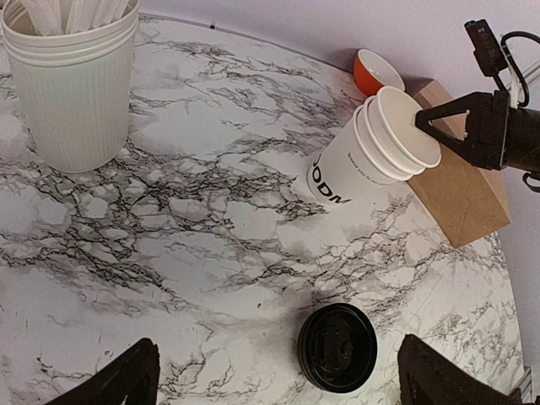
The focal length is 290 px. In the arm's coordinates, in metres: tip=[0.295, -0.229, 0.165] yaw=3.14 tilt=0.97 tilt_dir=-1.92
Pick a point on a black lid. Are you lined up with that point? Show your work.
Black lid: pixel (336, 339)
Spot straight below the gripper: (198, 343)
Error right in the picture ~ 0.128 m
Error up in the picture ~ 0.002 m
Picture right, in the arm's axes = (cos(yaw), sin(yaw)) = (cos(3.14), sin(3.14)) = (-1.000, 0.002)
Picture up, in the arm's axes = (-sin(yaw), cos(yaw)) = (-0.002, -1.000)
Move = error right * picture right + error up * picture up = 0.128 * (-1.000, 0.002) + 0.002 * (-0.002, -1.000) = (-0.128, -0.002) m
Goal = tip + move = (0.295, -0.229) + (-0.128, -0.002) = (0.167, -0.231) m
Distance to move = sqrt((-0.128)**2 + (-0.002)**2) = 0.128 m
Lined up (within 0.02 m)? 0.128 >= 0.02, so no
